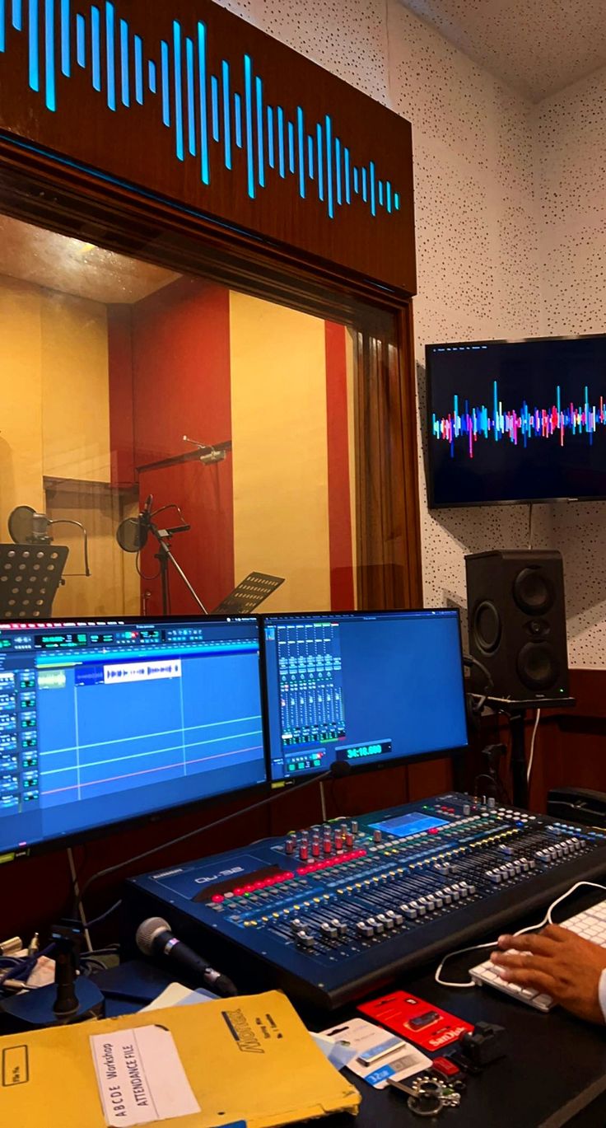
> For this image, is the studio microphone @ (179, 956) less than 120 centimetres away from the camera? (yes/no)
no
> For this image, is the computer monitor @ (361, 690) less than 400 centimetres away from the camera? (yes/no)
yes
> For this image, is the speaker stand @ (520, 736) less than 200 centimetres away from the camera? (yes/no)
no
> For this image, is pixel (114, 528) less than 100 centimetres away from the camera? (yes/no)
no
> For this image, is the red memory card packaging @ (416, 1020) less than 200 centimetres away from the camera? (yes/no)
yes
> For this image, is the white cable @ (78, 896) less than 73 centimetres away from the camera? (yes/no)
no
